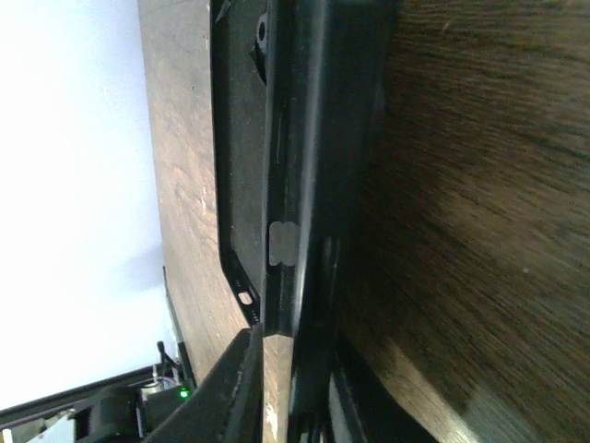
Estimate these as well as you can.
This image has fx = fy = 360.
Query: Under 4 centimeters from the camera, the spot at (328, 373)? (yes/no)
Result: no
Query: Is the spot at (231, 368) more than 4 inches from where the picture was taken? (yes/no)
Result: no
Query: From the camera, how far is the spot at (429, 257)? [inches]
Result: 3.2 inches
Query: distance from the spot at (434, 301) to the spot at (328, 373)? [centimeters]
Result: 2.9 centimeters
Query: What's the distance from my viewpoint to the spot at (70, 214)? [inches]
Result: 25.1 inches
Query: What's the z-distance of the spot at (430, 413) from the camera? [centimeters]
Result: 8.7 centimeters
